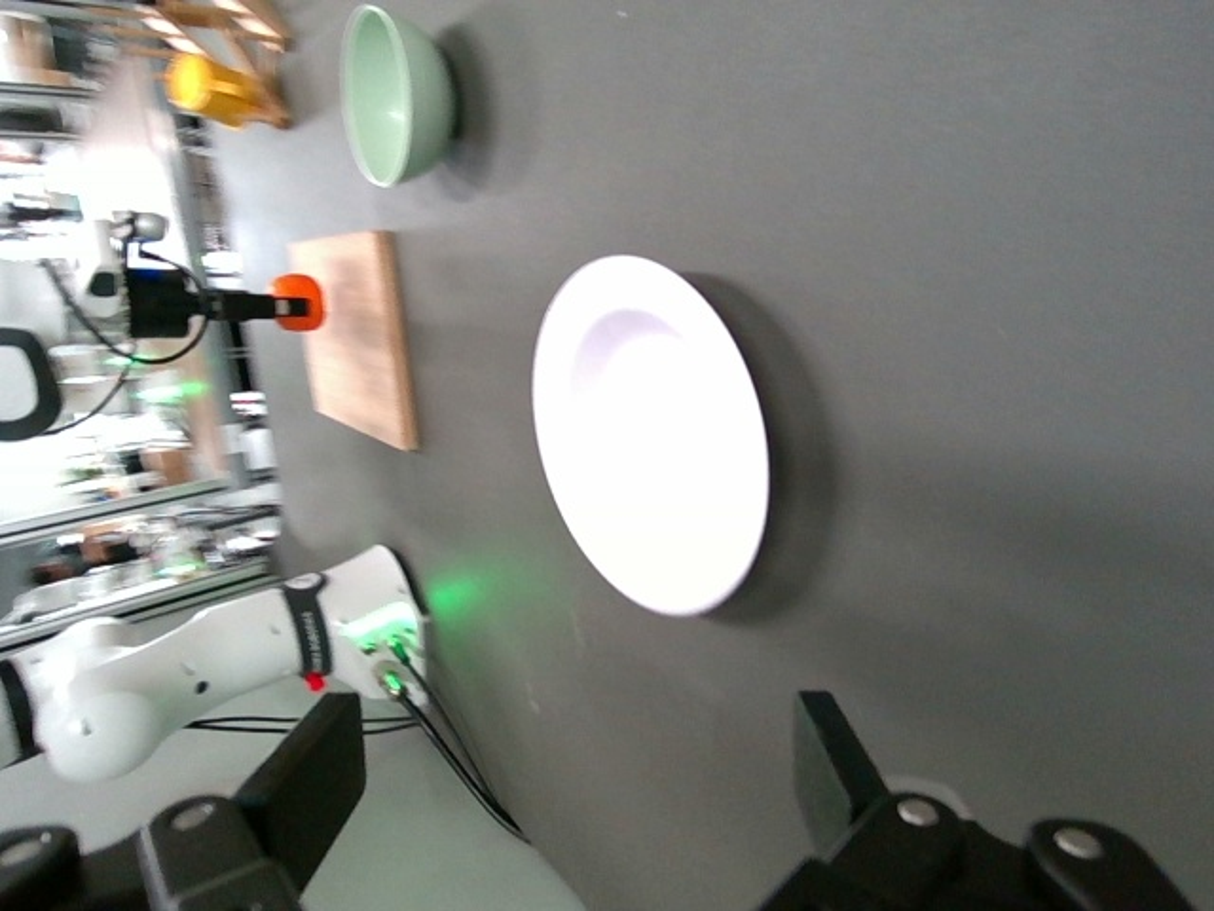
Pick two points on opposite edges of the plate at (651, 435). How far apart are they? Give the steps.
Real size ≈ 21.6 cm
Edge pixels: (593, 262), (709, 609)
Size in the image = √((709 − 593)² + (609 − 262)²) = 366 px
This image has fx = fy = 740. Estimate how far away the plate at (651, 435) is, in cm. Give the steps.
Depth = focal length × real size ÷ size in the image = 740 × 21.6 ÷ 366 = 43.7 cm
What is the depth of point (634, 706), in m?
0.575
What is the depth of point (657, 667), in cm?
53.7
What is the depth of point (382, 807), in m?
0.874
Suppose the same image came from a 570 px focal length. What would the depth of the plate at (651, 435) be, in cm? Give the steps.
Depth = focal length × real size ÷ size in the image = 570 × 21.6 ÷ 366 = 33.6 cm
